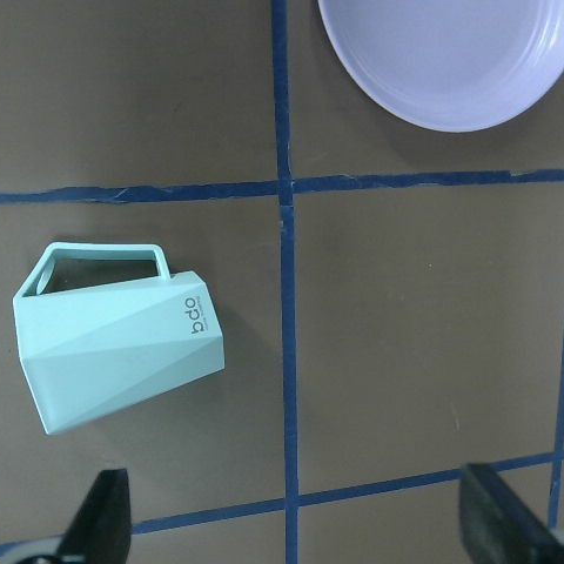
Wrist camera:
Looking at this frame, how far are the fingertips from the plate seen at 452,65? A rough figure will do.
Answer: About 33 centimeters from the plate seen at 452,65.
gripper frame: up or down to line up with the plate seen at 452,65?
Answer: You'd move up.
